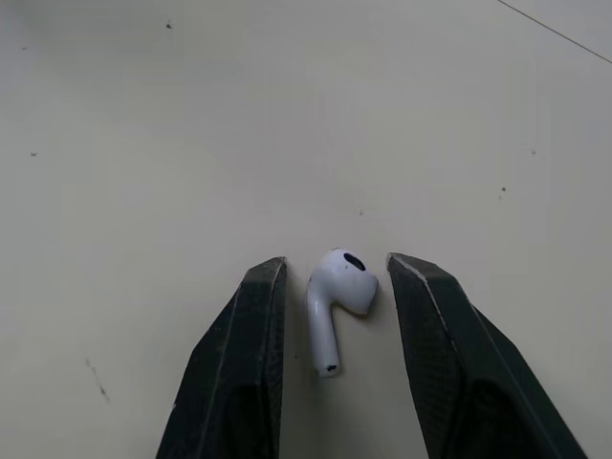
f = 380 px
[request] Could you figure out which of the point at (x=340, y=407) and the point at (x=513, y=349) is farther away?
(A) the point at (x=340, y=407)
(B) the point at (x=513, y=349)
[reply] (A)
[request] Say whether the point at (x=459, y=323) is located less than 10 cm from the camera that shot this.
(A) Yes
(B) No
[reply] (A)
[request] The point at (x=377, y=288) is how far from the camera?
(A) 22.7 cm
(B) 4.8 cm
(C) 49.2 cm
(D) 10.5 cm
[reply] (D)
